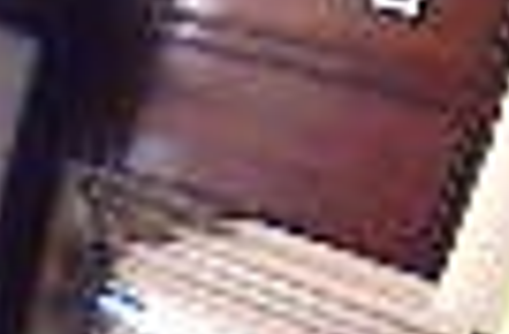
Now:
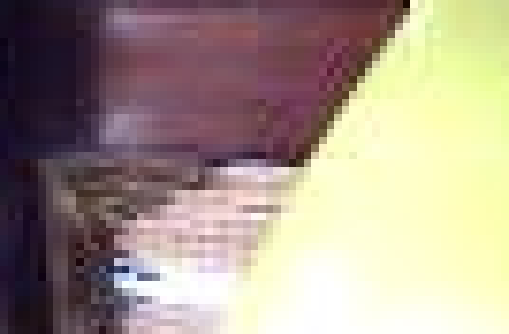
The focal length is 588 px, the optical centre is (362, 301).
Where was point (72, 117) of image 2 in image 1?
[107, 133]
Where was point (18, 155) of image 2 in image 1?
[45, 154]
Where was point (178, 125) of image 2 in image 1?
[207, 170]
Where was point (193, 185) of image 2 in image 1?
[203, 231]
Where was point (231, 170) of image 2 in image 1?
[245, 226]
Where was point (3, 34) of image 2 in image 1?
[66, 34]
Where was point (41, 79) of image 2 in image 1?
[88, 88]
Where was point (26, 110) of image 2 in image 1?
[65, 112]
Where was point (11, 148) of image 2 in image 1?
[39, 145]
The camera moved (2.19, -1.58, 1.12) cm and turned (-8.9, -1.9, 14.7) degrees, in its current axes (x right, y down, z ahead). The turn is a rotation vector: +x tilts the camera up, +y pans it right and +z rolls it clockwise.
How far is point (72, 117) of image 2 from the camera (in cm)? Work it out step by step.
Match in image 1: (107, 133)
Lens distortion: too large to triangulate
Depth: about 380.2 cm
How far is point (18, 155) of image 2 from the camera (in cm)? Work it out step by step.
Match in image 1: (45, 154)
Lens distortion: too large to triangulate
Depth: about 398.2 cm
